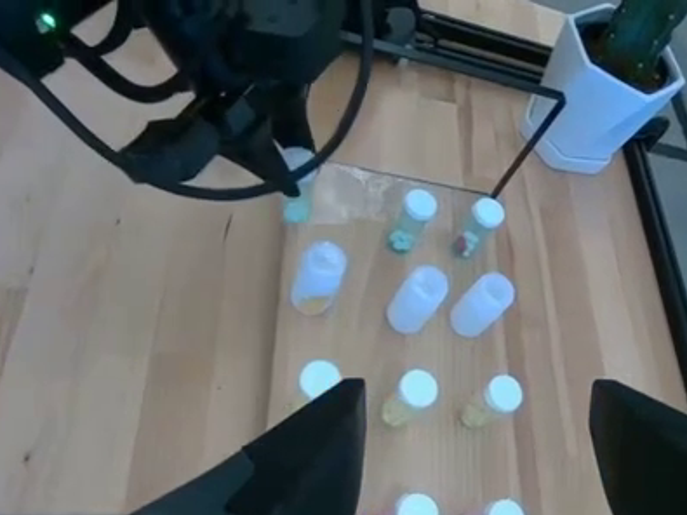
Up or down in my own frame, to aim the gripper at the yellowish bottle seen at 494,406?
down

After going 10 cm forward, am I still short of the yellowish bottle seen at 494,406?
yep

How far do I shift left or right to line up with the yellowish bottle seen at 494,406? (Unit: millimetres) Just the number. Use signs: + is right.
40

